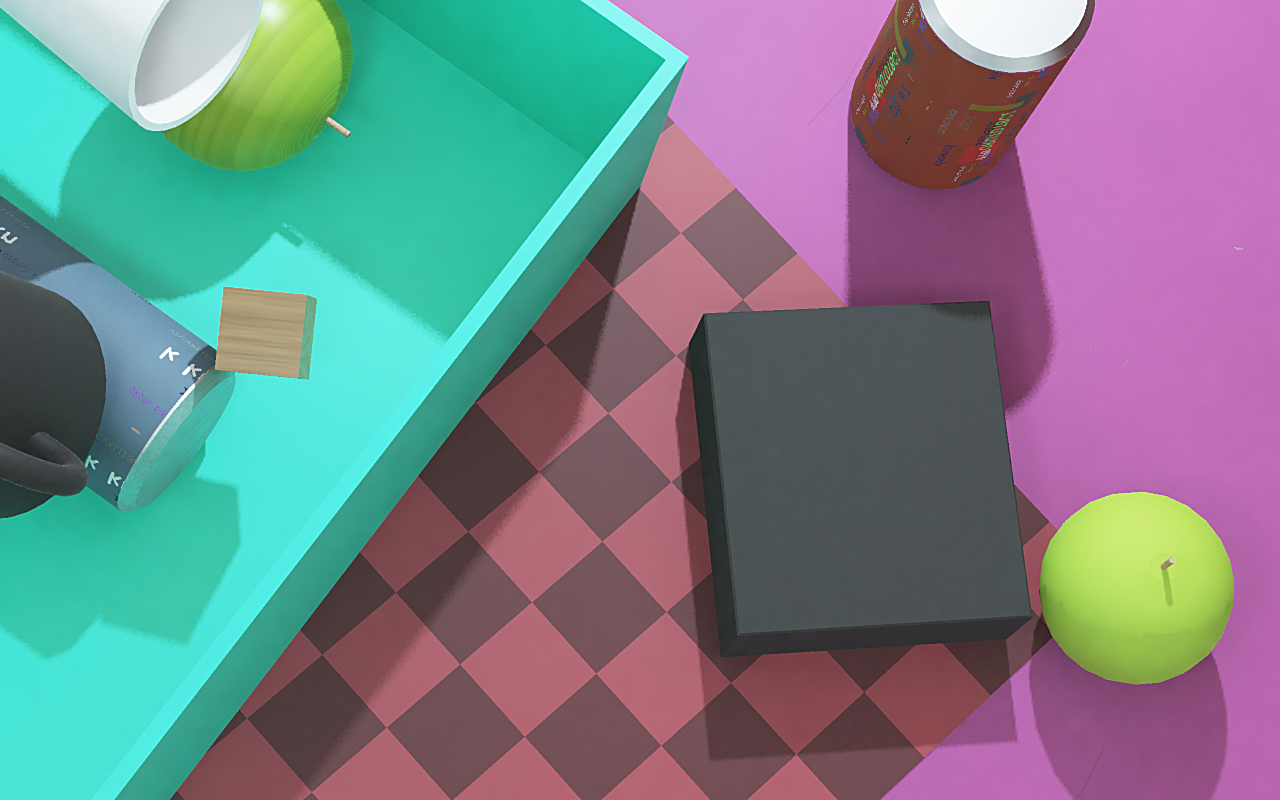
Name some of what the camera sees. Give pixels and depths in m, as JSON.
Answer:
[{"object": "cube", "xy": [266, 333], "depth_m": 0.971}]

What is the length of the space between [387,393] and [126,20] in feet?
0.613

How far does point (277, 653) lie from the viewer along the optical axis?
3.323 ft

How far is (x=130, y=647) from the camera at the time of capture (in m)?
1.014

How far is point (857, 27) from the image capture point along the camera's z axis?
1.132 metres

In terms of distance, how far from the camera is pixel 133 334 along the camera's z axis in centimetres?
98.3

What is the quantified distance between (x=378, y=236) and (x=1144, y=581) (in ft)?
1.030

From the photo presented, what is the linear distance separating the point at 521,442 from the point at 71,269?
0.181m

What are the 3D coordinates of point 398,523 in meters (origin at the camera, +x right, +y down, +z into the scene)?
(-0.089, 0.046, 1.045)

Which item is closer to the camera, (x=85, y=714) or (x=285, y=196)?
(x=85, y=714)

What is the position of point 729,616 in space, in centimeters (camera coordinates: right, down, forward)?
(3.2, 7.9, 102.4)

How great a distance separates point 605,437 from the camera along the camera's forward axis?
1066 mm

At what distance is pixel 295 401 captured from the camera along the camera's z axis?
1.050 meters

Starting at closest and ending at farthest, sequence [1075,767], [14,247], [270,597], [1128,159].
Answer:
[270,597], [14,247], [1075,767], [1128,159]

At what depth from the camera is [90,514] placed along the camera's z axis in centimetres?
102.7

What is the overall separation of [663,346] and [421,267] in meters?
0.097

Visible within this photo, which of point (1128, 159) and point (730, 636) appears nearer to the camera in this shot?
point (730, 636)

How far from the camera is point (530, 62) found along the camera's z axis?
3.457 ft
